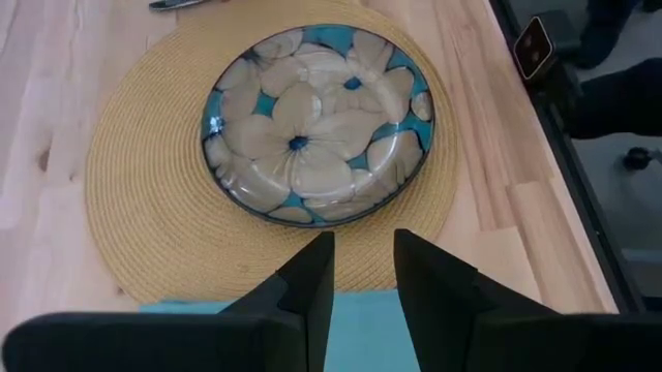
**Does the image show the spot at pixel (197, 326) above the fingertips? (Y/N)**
N

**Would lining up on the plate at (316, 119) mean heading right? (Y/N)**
N

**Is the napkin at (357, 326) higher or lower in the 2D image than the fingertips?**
lower

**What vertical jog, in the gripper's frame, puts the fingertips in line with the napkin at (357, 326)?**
down: 12.5 centimetres

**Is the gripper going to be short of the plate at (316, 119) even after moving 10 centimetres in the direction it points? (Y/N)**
Y

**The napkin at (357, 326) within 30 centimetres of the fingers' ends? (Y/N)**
Y

